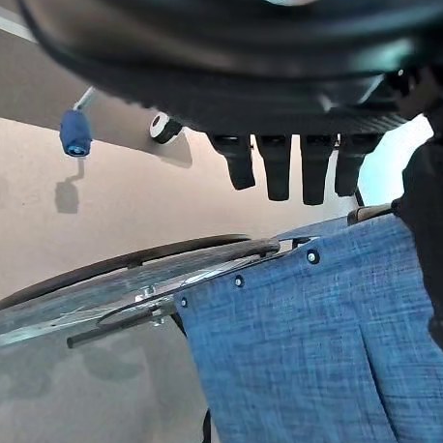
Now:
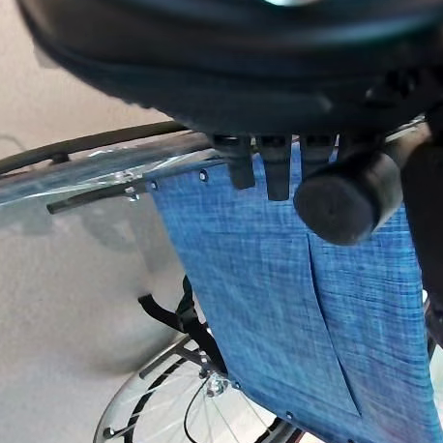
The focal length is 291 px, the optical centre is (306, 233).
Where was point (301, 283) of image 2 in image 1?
[360, 391]
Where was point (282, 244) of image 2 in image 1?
[331, 342]
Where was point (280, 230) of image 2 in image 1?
[326, 326]
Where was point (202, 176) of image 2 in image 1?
[238, 282]
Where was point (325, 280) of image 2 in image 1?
[390, 381]
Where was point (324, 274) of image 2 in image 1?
[387, 372]
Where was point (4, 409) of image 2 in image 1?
out of view
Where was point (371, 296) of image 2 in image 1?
out of view
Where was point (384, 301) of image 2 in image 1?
out of view
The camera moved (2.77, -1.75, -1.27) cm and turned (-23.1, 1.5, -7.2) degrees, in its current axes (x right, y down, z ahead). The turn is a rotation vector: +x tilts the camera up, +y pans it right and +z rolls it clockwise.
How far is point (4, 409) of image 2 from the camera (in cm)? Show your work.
Match in image 1: out of view, so can't triangulate
Depth ≈ 55.2 cm
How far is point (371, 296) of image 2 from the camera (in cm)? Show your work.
Match in image 1: out of view, so can't triangulate
Depth ≈ 22.4 cm
